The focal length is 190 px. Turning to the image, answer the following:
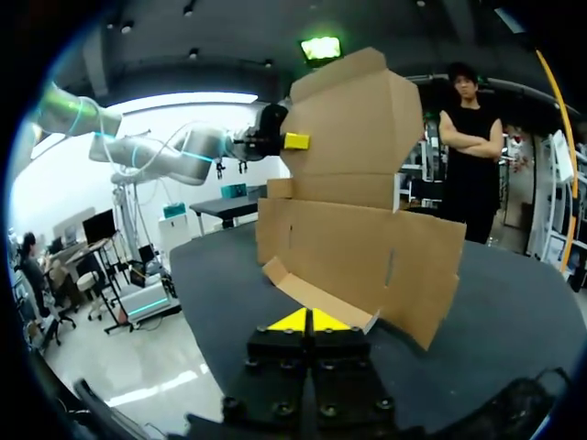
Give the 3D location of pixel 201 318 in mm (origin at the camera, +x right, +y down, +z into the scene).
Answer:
(-170, 134, 255)

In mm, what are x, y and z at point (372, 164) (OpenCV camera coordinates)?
(76, -82, 201)

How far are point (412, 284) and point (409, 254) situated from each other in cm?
3.4

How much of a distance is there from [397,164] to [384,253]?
3.97 inches

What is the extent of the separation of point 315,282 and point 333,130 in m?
0.24

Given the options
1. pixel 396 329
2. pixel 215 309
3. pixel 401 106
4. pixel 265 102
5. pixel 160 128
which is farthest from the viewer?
pixel 265 102

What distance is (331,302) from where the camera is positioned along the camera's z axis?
28.2cm

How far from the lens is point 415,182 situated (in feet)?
4.91

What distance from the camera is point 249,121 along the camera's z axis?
3000 mm

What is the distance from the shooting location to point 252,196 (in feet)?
4.99

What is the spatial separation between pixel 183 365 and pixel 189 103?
3458 mm

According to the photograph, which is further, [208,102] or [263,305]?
[208,102]

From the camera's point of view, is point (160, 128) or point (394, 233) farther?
point (160, 128)

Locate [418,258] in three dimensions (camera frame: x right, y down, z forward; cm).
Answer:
(11.5, 2.4, 17.3)

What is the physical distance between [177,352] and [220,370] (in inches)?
48.09

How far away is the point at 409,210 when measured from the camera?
1396mm

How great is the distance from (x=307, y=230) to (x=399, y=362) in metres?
0.23

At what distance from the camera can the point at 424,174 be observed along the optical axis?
208.0 cm

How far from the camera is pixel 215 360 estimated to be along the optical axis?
0.596ft

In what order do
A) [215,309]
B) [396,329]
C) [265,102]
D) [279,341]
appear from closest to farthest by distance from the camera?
[279,341] → [396,329] → [215,309] → [265,102]

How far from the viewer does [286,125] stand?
312 mm

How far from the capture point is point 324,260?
0.29 m
